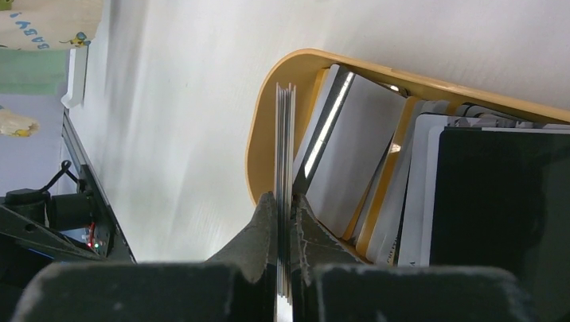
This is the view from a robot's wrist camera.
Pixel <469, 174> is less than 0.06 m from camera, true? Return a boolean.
false
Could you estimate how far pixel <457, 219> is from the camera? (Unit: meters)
It's about 0.13 m away.
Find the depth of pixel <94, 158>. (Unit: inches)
25 in.
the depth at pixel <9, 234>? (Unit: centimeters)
I'd estimate 30 cm.
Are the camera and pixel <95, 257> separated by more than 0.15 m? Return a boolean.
true
